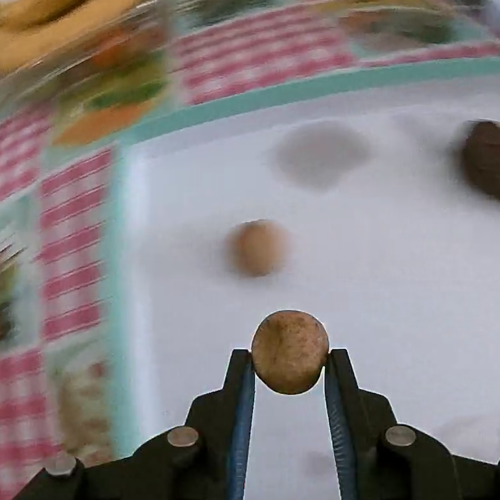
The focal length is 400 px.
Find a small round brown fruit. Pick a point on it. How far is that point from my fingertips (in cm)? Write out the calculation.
Where the fingertips would meet: at (288, 369), depth: about 12.9 cm
Small round brown fruit: at (292, 345), depth: about 10.9 cm
Ahead = object depth - fingertip depth = 10.9 - 12.9 = -2.0 cm
Right of the fingertips: about 0.1 cm
Down from the fingertips: about -1.3 cm
Total distance = sqrt(ahead^2 + right^2 + down^2) = sqrt((-2.0)^2 + 0.1^2 + (-1.3)^2) = 2.4 cm
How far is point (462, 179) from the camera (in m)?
0.204
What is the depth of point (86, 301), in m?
0.208
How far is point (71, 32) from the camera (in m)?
0.242
